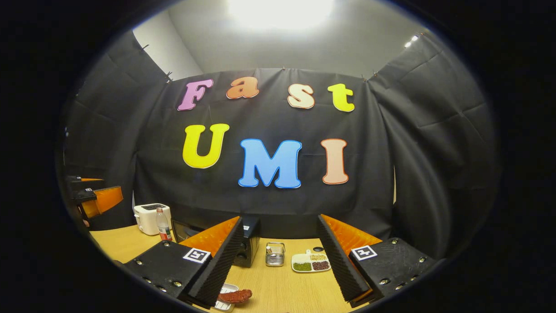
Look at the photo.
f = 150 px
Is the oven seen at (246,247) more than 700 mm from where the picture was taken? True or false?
false
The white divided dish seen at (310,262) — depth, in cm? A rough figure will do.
41 cm
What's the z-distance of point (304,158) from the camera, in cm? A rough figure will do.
82 cm
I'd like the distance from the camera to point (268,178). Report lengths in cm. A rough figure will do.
79 cm
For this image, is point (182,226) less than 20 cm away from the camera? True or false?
false
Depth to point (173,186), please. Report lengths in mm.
742 mm
